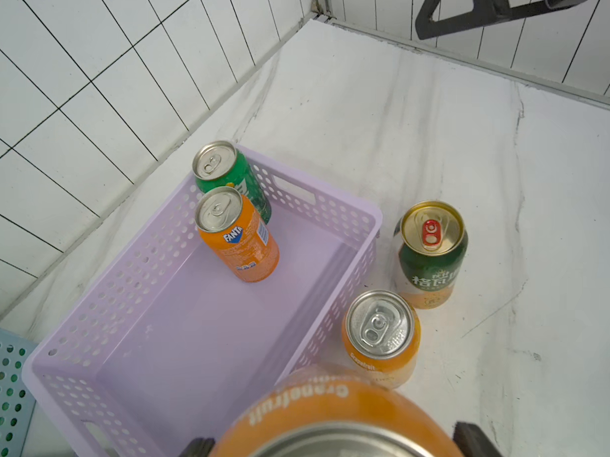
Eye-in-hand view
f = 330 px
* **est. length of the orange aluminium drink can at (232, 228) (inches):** 4.6
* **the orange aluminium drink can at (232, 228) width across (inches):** 2.3
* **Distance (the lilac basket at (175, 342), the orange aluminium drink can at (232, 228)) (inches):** 6.7
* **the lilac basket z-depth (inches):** 16.1
